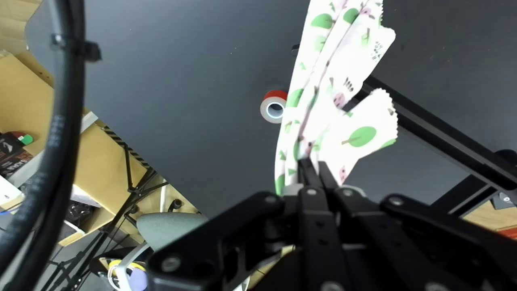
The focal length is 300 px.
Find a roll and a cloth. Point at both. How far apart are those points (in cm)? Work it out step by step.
Roll: at (275, 98), depth ~ 48.6 cm
Cloth: at (333, 136), depth ~ 17.0 cm
Offset in the image plane ~ 7.5 cm
Depth offset = 48.6 - 17.0 = 31.6 cm
Distance = sqrt(offset in the image plane**2 + depth offset**2) = sqrt(7.5**2 + 31.6**2) = 32.5 cm
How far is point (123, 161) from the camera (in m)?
1.433
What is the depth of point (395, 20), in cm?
40.3
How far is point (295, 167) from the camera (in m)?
0.168
